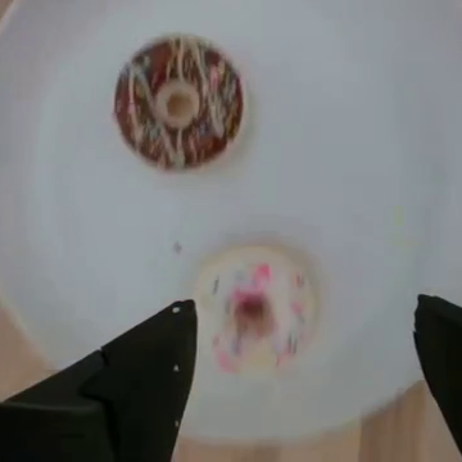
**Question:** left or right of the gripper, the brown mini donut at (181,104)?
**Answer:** left

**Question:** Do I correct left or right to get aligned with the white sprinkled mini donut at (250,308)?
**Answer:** left

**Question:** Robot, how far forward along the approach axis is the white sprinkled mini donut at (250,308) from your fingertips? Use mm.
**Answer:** 46 millimetres

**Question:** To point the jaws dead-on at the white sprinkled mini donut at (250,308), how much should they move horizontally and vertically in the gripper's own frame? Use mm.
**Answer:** 15 millimetres left, then 27 millimetres down

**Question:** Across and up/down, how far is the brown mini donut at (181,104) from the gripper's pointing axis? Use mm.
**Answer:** 39 millimetres left, then 49 millimetres up

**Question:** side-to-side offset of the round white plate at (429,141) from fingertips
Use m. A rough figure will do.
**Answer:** 0.05 metres right

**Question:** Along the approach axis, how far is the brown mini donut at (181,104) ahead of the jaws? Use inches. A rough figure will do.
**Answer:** 2 inches

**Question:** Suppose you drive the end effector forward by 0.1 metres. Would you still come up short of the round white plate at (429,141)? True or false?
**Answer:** false

